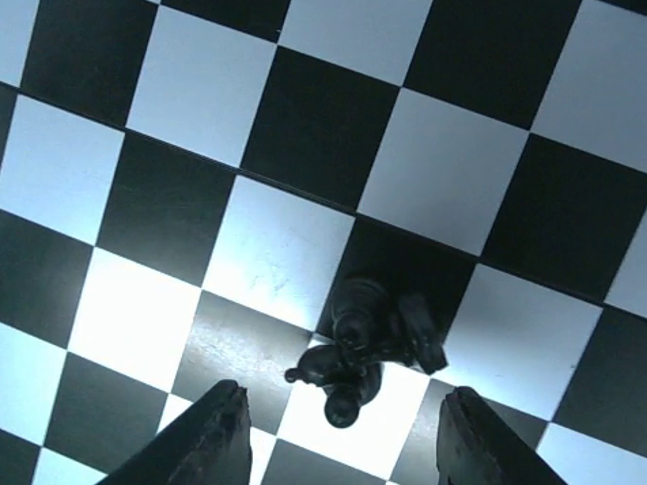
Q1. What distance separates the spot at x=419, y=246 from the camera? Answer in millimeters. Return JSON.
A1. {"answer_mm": 129}

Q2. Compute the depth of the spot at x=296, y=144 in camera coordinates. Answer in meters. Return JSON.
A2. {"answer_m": 0.130}

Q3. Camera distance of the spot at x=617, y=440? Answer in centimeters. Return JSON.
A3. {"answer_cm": 13.0}

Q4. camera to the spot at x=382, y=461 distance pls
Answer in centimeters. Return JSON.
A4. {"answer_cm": 14.1}

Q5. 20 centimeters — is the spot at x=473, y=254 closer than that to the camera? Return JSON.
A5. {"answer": true}

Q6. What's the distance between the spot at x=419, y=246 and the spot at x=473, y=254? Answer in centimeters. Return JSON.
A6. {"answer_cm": 1.3}

